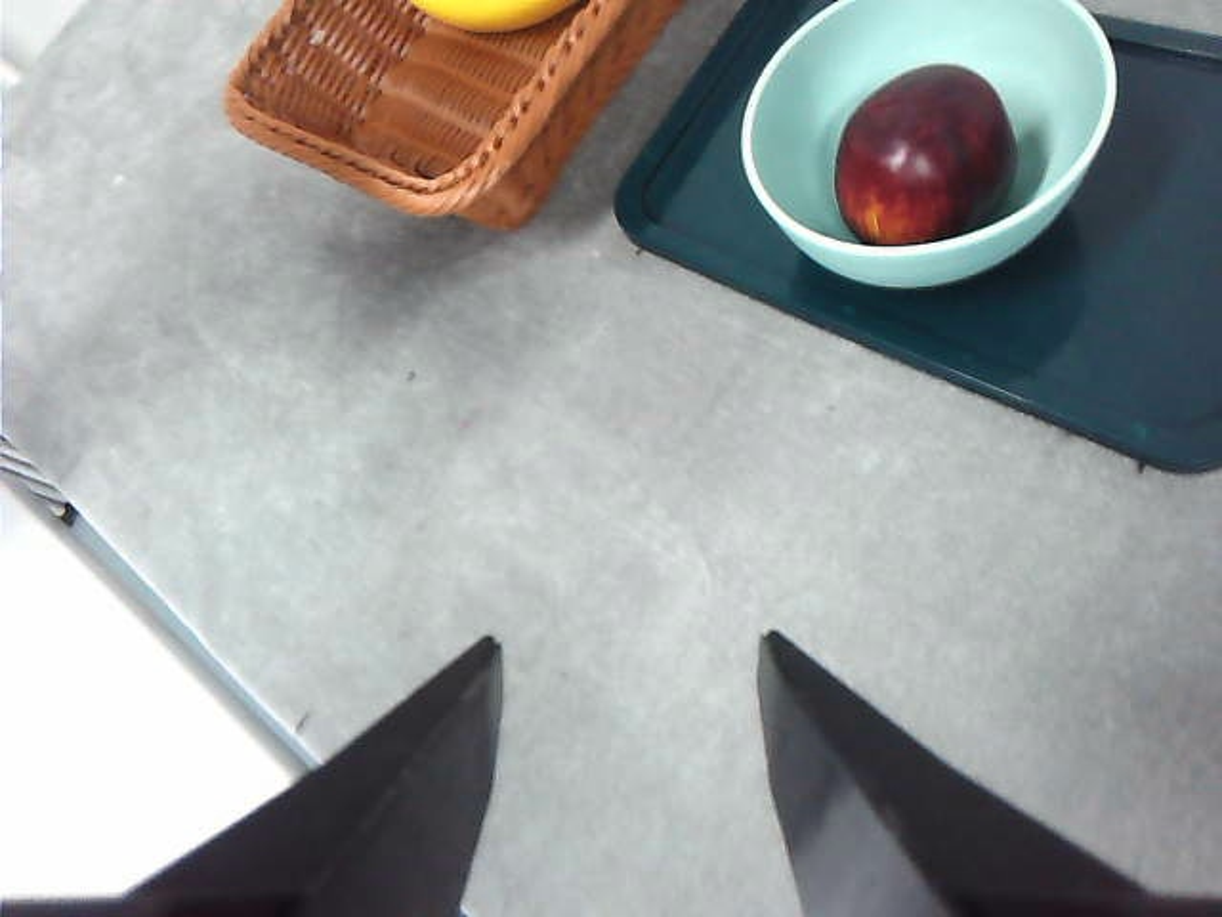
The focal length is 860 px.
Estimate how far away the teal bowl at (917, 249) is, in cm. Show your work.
Actual size ≈ 11.5 cm
Opposite edges: (739, 145), (1100, 145)
Size in pixels = 1100 - 739 = 361 px
Depth = focal length · actual size / size in pixels = 860 · 11.5 / 361 = 27.4 cm
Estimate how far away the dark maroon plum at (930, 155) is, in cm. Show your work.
Actual size ≈ 5.8 cm
Opposite edges: (837, 155), (1011, 155)
Size in pixels = 1011 - 837 = 174 px
Depth = focal length · actual size / size in pixels = 860 · 5.8 / 174 = 28.7 cm
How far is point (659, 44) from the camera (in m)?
0.430
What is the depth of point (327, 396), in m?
0.421
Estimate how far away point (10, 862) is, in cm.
38.4
